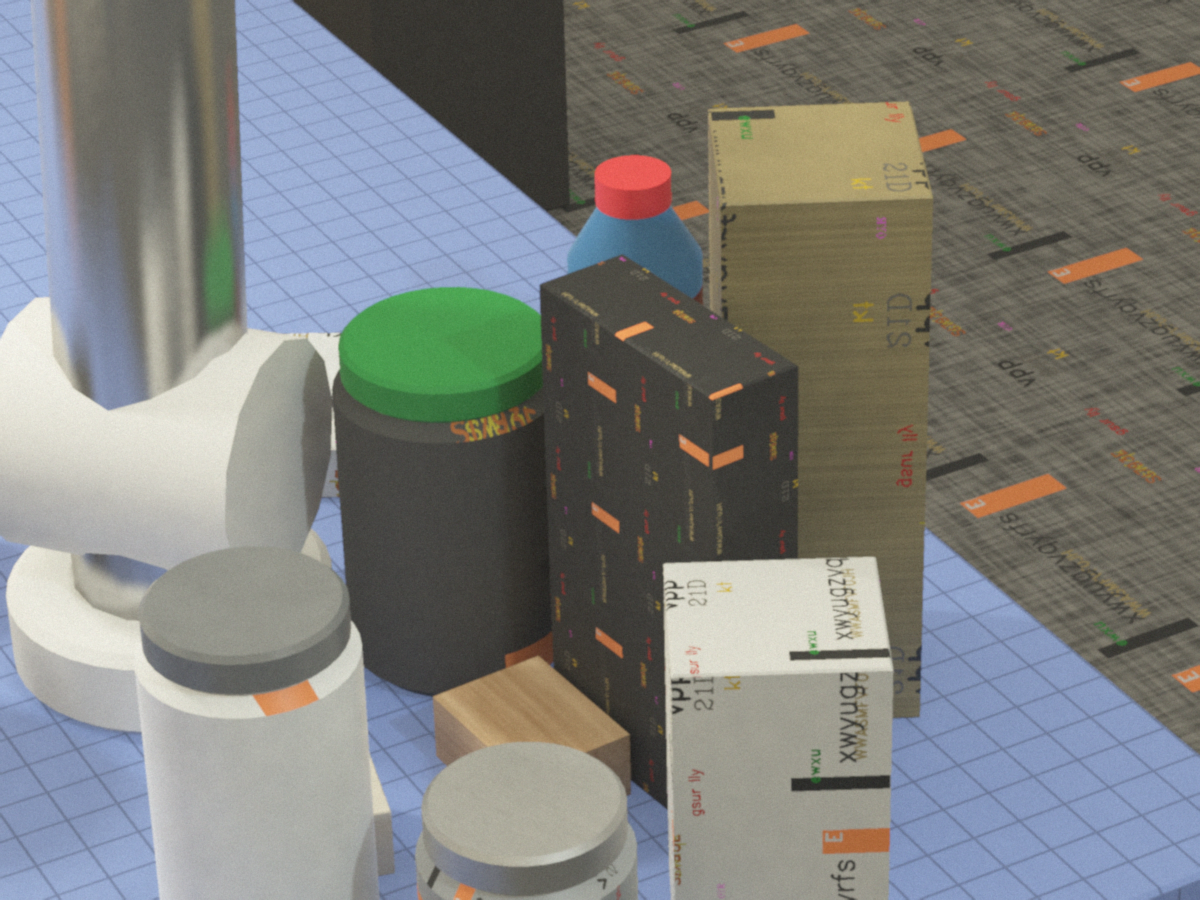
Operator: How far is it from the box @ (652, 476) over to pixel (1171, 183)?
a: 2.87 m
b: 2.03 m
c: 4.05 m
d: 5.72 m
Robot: b
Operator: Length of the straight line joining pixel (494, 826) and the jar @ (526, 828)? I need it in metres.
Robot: 0.01 m
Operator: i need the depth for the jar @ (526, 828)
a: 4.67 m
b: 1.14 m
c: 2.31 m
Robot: b
